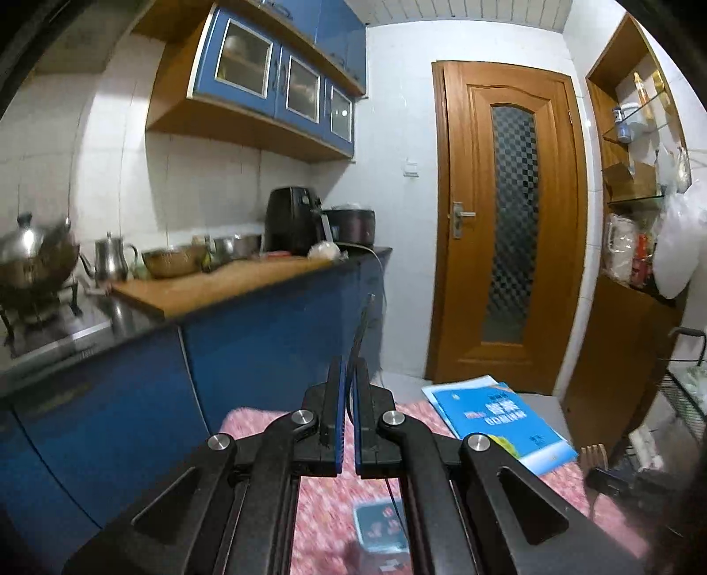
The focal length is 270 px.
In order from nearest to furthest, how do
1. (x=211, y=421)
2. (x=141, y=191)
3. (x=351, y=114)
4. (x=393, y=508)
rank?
(x=393, y=508), (x=211, y=421), (x=141, y=191), (x=351, y=114)

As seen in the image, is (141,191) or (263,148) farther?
(263,148)

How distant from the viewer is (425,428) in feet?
0.239

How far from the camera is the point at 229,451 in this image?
2.35 inches

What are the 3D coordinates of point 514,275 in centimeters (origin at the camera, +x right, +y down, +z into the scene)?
(83.4, -6.6, 123.9)

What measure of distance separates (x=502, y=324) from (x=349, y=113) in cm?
146.7

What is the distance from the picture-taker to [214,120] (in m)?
0.717

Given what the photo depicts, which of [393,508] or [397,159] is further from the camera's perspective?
[397,159]

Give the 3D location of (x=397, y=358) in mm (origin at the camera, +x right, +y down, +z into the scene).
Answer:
(279, 441, 1653)

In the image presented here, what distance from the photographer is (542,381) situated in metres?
1.272

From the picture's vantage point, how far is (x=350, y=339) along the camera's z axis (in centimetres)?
120.0

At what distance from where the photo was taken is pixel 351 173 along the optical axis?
59.94 inches

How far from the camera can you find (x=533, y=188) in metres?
1.106

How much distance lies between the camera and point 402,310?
1.580 m

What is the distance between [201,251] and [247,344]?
0.289 meters

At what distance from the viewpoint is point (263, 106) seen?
0.759m

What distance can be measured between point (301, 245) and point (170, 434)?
84.3cm

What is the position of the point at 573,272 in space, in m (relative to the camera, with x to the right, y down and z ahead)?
(1.183, -0.090, 1.115)

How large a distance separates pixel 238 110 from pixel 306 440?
942 mm

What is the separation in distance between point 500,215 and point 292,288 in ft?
3.518

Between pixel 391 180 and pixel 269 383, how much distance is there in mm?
1231

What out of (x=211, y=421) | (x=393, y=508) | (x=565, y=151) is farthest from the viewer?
(x=565, y=151)

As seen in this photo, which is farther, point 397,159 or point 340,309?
point 397,159
